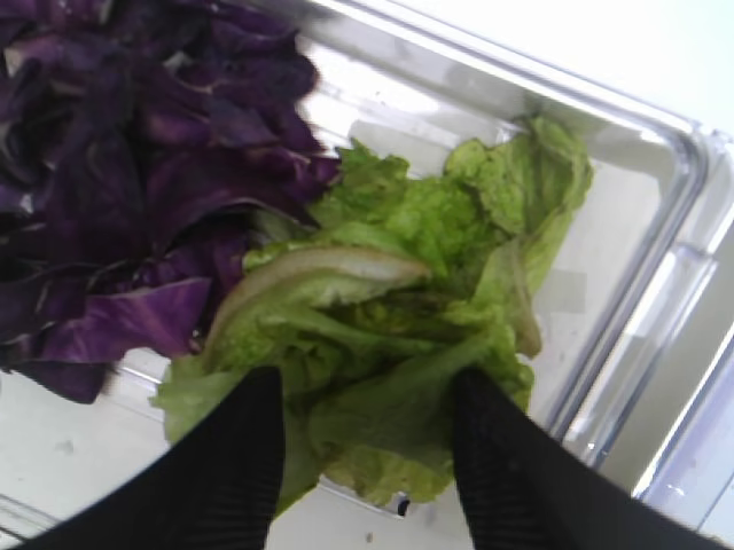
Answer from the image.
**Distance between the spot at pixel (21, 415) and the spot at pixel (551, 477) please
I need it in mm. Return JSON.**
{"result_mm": 174}

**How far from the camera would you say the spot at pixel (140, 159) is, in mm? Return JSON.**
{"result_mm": 126}

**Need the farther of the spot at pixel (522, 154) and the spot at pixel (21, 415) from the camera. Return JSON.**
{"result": "spot at pixel (21, 415)"}

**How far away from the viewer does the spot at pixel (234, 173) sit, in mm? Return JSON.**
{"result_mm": 125}

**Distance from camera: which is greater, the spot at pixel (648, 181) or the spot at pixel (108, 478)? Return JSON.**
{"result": "spot at pixel (108, 478)"}

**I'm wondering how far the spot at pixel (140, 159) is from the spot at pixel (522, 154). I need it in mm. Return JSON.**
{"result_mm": 91}

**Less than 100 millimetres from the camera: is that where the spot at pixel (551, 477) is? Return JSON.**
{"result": true}

